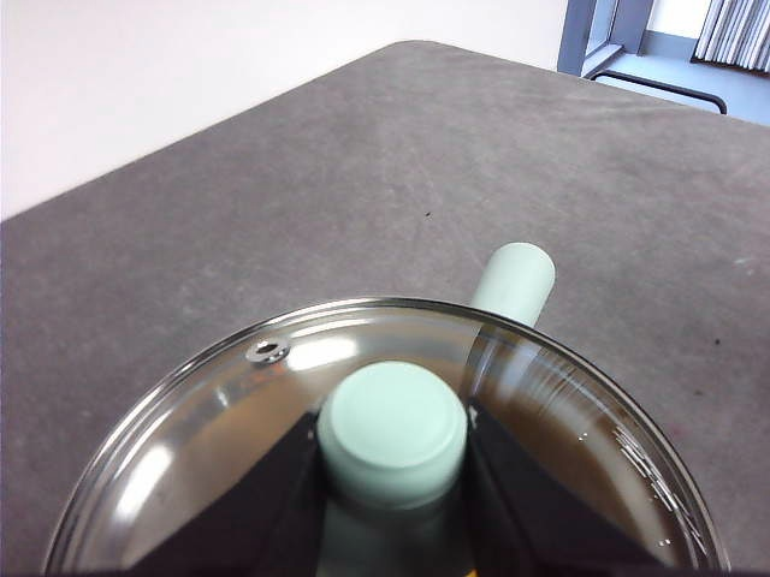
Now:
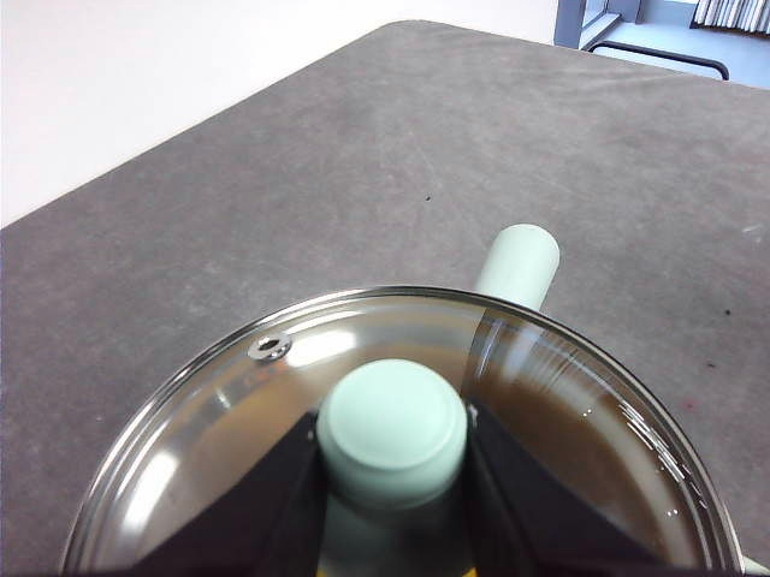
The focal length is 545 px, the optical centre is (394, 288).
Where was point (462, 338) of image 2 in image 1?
[459, 351]
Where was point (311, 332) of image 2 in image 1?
[309, 338]
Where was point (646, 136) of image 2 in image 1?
[644, 165]
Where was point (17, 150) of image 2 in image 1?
[21, 145]
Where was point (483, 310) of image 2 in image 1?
[480, 325]
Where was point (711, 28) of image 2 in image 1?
[711, 63]
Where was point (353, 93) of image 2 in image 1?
[358, 107]
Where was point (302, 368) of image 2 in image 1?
[301, 372]
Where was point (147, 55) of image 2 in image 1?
[157, 59]
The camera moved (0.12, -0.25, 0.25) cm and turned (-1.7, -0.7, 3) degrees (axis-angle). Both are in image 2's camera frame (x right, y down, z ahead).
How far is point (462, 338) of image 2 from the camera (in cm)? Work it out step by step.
In image 1: (459, 351)
Lens distortion: small
Without the rotation = (459, 351) rotated by (1.7, 0.7, -3) degrees = (468, 331)
Disparity in y = 331 - 338 = -7 px, too small to triangulate
Depth ≈ 18.8 cm
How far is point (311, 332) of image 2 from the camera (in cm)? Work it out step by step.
In image 1: (309, 338)
Lens distortion: small
Without the rotation = (309, 338) rotated by (1.7, 0.7, -3) degrees = (318, 326)
Disparity in x = 318 - 311 = 7 px, too small to triangulate
Depth ≈ 18.2 cm
